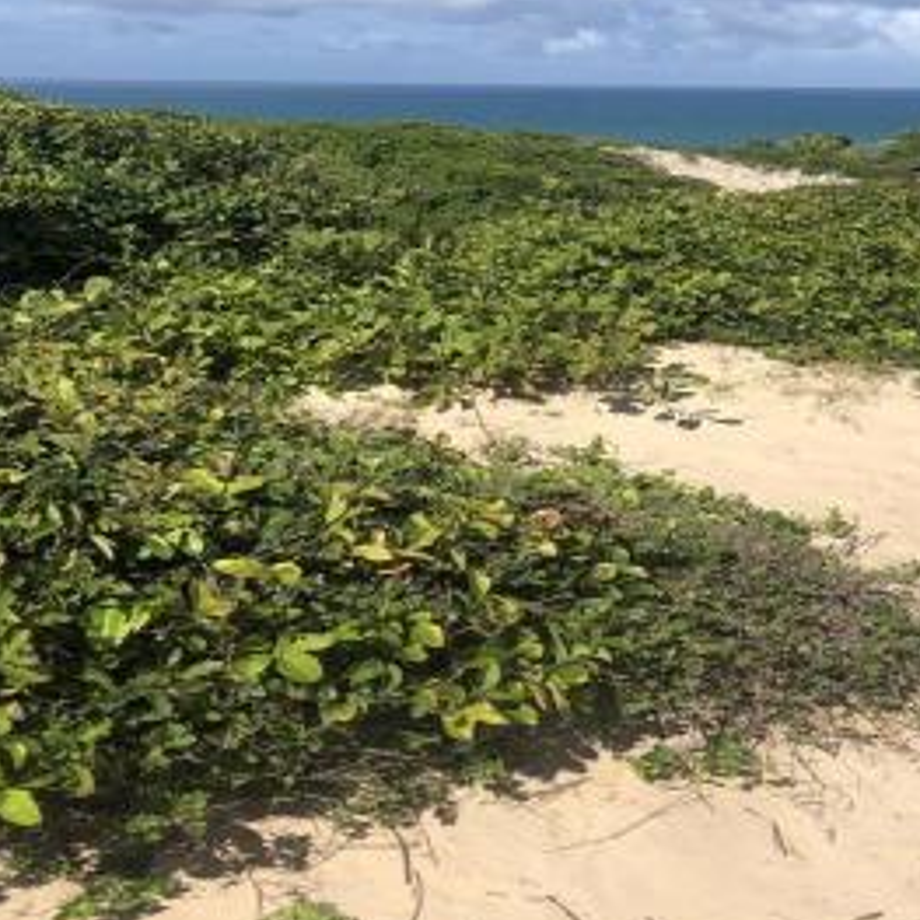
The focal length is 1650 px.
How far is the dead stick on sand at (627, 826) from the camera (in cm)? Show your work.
Edges: (561, 851), (690, 798)
True span: about 33.3 cm
Span in the image = sqrt((690 - 561)^2 + (851 - 798)^2) = 139 px
Depth = focal length * true span / span in the image = 1650 * 33.3 / 139 = 395.3 cm
